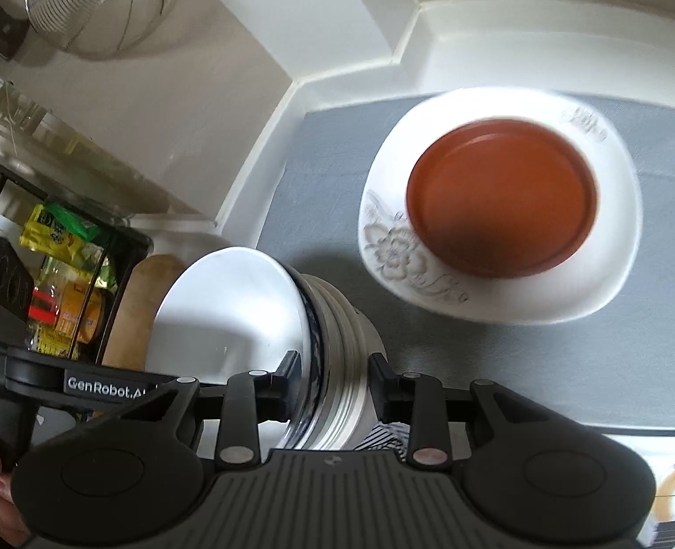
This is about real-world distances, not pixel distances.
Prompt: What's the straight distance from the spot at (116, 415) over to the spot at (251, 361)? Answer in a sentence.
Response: A straight line from the spot at (116, 415) to the spot at (251, 361) would be 124 mm long.

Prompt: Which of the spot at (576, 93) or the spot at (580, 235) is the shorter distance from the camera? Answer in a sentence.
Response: Of the spot at (576, 93) and the spot at (580, 235), the lower depth value goes to the spot at (580, 235).

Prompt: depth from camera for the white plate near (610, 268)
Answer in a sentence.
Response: Looking through the camera, the white plate near (610, 268) is about 155 mm away.

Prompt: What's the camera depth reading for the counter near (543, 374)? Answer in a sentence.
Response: The range from the camera to the counter near (543, 374) is 175 mm.

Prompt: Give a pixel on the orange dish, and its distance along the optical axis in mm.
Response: (501, 197), 226 mm

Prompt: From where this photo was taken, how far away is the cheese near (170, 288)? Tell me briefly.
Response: The camera can't see the cheese from here.

